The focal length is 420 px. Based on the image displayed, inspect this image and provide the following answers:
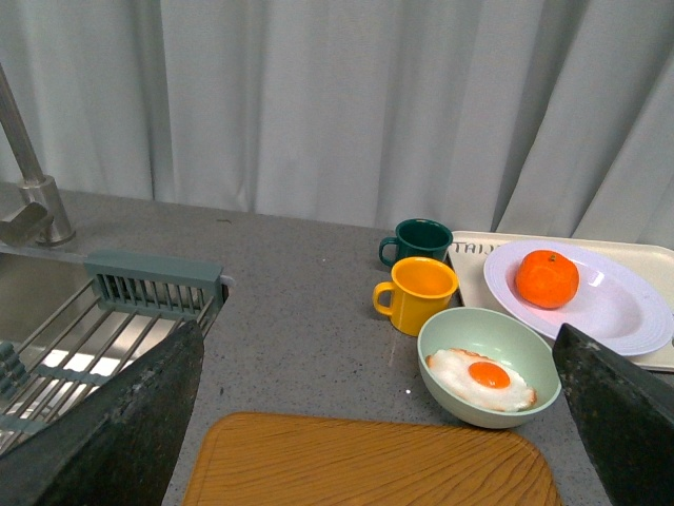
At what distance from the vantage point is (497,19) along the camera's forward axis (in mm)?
512

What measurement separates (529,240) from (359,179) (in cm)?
27.5

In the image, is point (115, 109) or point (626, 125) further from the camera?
point (115, 109)

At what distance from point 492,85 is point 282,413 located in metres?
0.480

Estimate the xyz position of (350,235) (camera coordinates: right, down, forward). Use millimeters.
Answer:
(22, -38, 685)

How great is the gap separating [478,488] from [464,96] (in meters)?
0.470

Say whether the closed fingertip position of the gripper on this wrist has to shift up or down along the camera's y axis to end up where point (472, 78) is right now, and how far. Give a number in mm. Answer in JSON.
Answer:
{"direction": "up", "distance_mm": 257}

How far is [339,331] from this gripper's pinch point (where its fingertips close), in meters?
0.401

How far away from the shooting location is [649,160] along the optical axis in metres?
0.577

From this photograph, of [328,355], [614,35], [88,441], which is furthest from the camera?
[614,35]

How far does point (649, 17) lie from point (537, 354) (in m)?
0.429

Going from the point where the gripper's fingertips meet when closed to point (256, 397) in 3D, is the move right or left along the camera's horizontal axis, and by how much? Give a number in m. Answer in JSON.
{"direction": "left", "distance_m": 0.089}

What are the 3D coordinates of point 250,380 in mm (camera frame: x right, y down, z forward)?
(-88, 124, 430)

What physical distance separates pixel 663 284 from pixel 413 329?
399mm

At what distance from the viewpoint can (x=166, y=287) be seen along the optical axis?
0.586 metres

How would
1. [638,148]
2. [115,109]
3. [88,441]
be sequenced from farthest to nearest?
[115,109], [638,148], [88,441]

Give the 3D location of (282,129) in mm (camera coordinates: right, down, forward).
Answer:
(-81, -196, 633)

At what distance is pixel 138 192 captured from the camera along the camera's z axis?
29.16 inches

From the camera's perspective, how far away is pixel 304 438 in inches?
14.40

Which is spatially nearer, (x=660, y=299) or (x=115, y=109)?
(x=660, y=299)

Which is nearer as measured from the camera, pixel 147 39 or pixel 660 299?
pixel 660 299

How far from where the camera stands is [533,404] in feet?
1.262

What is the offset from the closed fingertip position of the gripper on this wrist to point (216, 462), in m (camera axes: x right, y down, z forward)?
(-0.109, 0.148, 0.241)

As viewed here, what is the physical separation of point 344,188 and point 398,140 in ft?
0.364

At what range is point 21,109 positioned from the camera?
678 mm

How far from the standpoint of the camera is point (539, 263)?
53.1 cm

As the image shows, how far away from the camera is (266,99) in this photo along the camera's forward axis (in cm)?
61.1
